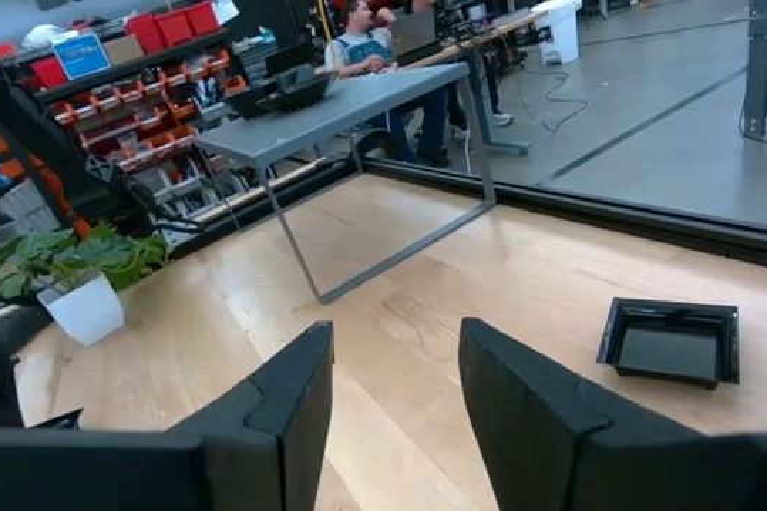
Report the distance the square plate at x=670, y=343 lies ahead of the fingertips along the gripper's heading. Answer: 5.3 in
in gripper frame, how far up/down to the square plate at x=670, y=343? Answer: 3.3 in down
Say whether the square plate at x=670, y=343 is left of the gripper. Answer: no
